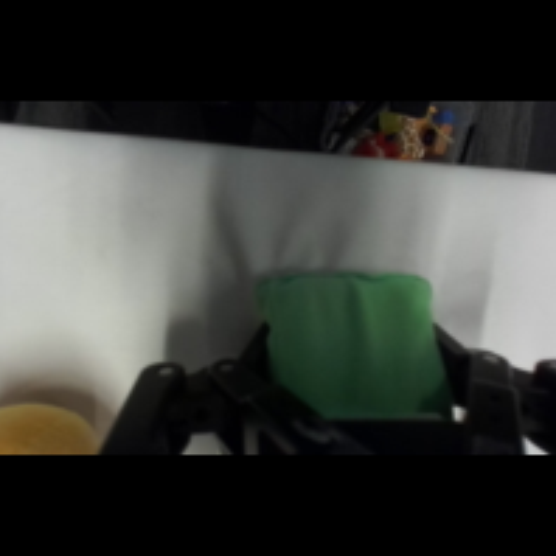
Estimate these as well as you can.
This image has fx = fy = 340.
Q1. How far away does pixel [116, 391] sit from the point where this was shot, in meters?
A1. 0.148 meters

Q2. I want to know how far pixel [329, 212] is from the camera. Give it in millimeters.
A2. 151 millimeters

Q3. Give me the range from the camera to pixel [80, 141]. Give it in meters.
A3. 0.138 meters

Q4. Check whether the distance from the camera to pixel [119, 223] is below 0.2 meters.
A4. Yes

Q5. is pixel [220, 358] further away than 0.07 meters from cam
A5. Yes

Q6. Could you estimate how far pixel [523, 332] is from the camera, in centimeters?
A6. 16.6 centimeters

